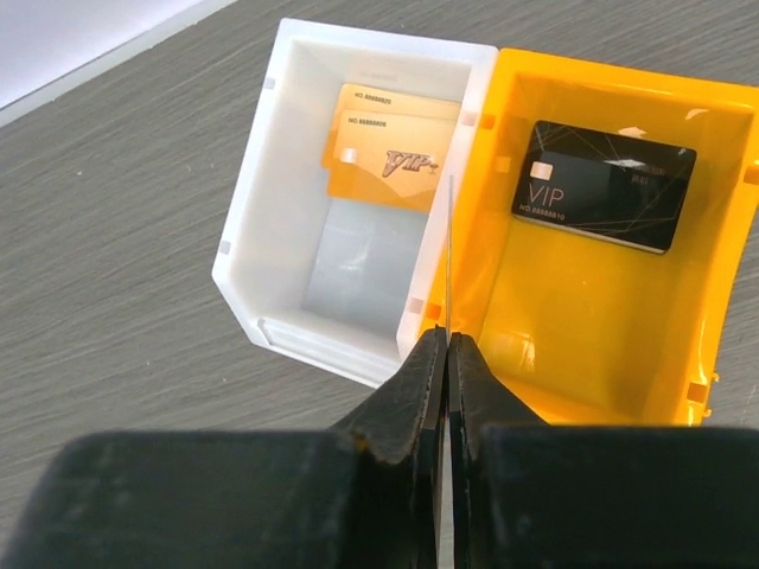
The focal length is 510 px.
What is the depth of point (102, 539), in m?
0.030
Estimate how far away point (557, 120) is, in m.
0.274
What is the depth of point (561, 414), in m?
0.260
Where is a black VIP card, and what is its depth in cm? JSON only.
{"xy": [605, 180], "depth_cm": 27.1}
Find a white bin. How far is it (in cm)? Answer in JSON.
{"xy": [318, 257], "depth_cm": 33.8}
